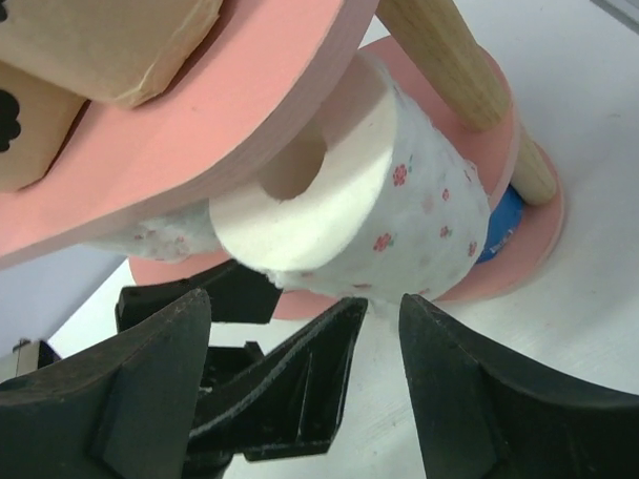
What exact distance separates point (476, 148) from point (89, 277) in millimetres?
792

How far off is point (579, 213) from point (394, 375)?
0.784ft

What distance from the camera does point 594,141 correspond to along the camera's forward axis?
423 mm

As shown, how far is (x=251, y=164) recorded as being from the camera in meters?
0.165

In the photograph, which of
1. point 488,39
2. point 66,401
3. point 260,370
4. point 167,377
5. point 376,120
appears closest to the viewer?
point 66,401

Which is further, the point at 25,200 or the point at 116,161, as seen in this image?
the point at 25,200

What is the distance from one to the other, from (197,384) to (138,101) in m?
0.122

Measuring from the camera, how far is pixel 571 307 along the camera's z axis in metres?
0.402

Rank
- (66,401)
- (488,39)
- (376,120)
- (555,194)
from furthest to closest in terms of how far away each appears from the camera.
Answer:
(488,39) → (555,194) → (376,120) → (66,401)

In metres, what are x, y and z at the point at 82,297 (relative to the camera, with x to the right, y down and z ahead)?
(-0.468, 0.115, 0.888)

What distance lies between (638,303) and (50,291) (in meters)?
0.898

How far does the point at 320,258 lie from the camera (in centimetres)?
18.7

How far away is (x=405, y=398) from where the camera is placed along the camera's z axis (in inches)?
18.48

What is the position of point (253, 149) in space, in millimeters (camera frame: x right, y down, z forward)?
(-23, -31, 159)

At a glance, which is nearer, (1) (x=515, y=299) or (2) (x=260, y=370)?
(2) (x=260, y=370)

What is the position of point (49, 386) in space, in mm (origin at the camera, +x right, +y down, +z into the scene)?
(-42, 23, 69)

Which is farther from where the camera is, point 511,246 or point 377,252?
point 511,246

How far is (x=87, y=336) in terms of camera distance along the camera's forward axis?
0.857 m

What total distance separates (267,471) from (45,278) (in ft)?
1.796

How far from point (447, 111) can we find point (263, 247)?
0.166 metres

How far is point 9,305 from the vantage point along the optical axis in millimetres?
822

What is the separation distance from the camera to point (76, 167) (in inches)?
8.80

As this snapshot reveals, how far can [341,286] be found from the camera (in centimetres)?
21.5
